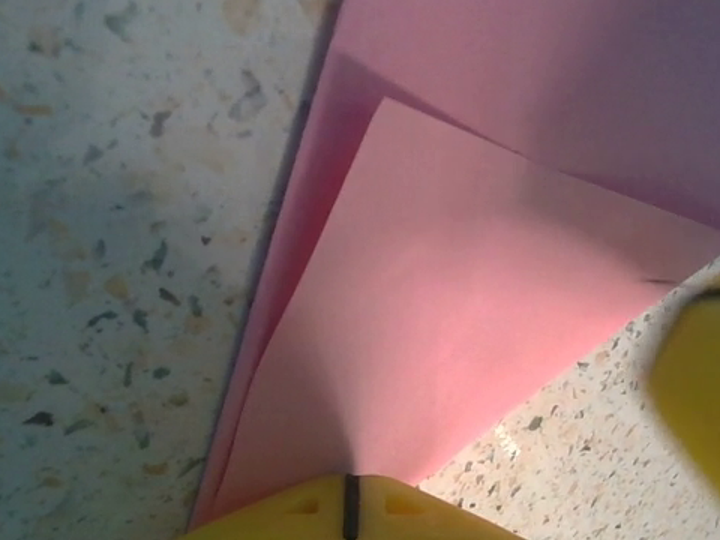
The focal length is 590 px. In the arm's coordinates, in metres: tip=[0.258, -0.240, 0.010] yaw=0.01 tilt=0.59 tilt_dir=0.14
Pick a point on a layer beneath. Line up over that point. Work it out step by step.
Layer beneath: at (584, 56)
Going straight down, the gripper lands at: (345, 500)
Error right in the image ≈ 0.042 m
Error up in the image ≈ 0.067 m
Image right, in the arm's axes = (cos(yaw), sin(yaw)) = (cos(0.01), sin(0.01)) = (1.000, 0.010)
Image up, in the arm's axes = (-sin(yaw), cos(yaw)) = (-0.010, 1.000)
Move = error right * image right + error up * image up = 0.042 * (1.000, 0.010) + 0.067 * (-0.010, 1.000) = (0.041, 0.067) m
Target = tip + move = (0.258, -0.240) + (0.041, 0.067) = (0.299, -0.173) m
Length of the move = sqrt(0.041^2 + 0.067^2) = 0.079 m
Lined up to begin with (within 0.02 m)? 0.079 >= 0.02, so no
